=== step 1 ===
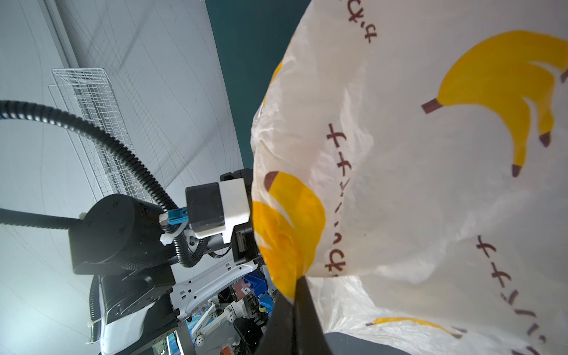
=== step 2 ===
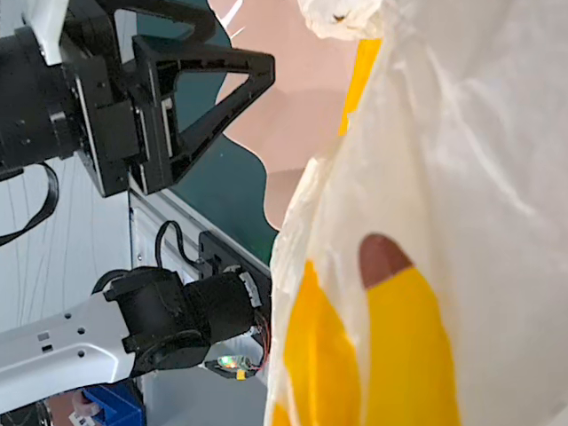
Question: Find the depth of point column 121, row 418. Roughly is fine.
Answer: About 104 cm.

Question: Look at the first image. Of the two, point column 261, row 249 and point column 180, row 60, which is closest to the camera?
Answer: Point column 261, row 249, by the look of it.

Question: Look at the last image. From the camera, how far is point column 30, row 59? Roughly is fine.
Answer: I'd estimate 26 cm.

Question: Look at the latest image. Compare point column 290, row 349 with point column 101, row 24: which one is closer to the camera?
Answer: Point column 290, row 349 is nearer the lens.

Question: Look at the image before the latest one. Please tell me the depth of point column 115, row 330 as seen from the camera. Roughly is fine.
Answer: Roughly 26 cm.

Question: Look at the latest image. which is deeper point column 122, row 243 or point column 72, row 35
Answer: That's point column 122, row 243.

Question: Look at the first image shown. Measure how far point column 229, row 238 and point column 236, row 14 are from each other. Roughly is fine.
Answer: Roughly 62 cm in a straight line.

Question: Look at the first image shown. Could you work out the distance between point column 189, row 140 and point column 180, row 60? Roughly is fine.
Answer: Approximately 26 cm.

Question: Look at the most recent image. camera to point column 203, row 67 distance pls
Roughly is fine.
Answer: I'd say 28 cm.

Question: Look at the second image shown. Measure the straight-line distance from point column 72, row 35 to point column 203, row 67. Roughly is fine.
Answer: 6 cm

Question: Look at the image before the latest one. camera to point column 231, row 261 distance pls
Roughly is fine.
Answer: About 53 cm.

